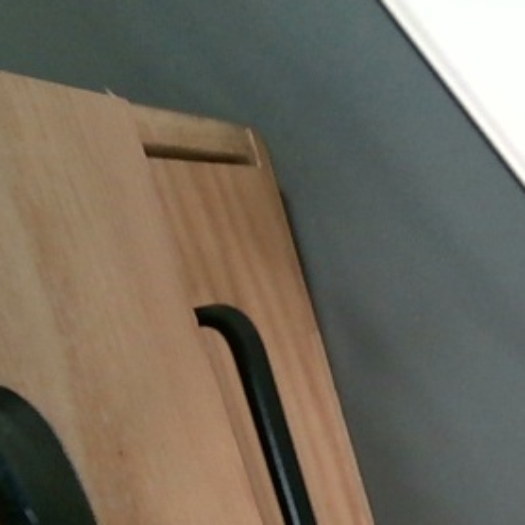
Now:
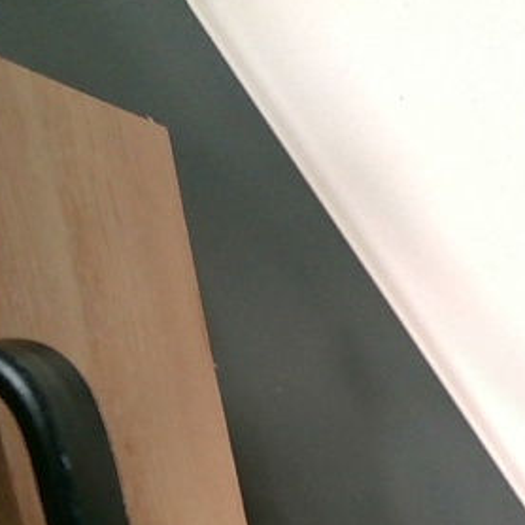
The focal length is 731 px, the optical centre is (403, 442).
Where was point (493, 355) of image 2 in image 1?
out of view
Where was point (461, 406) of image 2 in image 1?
out of view
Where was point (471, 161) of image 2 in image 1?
out of view
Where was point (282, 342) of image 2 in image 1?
[417, 267]
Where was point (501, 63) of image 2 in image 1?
out of view
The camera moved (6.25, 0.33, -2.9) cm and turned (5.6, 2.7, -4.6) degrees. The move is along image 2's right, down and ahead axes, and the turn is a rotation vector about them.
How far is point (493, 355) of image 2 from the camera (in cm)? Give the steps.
Same point in image 1: out of view, so can't triangulate
Depth ≈ 36.9 cm
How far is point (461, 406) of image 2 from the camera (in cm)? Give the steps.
Same point in image 1: out of view, so can't triangulate
Depth ≈ 37.5 cm
